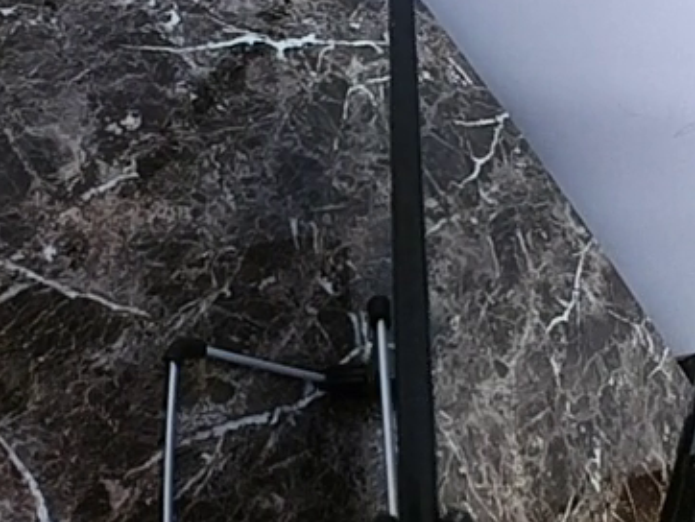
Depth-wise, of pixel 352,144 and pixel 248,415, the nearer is pixel 248,415.
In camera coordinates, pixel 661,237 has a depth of 75.1 cm.
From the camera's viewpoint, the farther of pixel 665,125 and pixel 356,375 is pixel 665,125.
